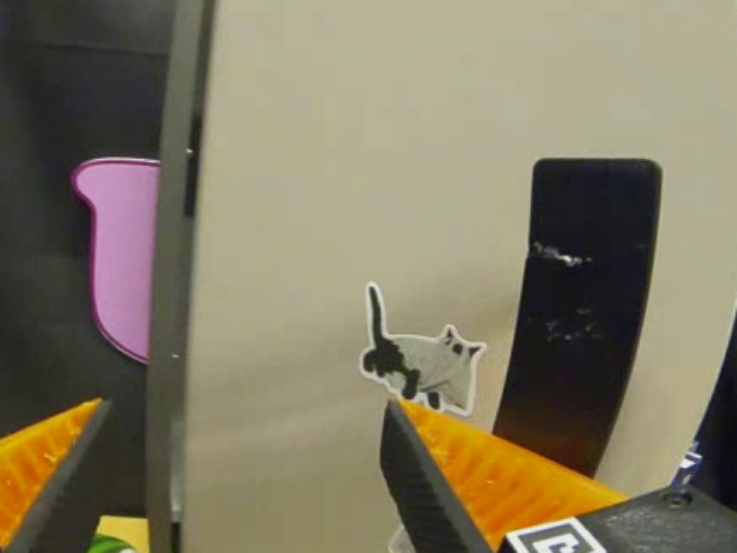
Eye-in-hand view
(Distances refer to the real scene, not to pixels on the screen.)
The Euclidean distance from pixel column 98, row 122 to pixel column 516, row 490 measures 24.0 inches.
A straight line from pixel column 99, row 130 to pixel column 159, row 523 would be 19.1 inches long.
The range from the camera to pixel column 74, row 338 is 24.2 inches.
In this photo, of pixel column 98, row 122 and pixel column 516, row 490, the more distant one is pixel column 98, row 122.
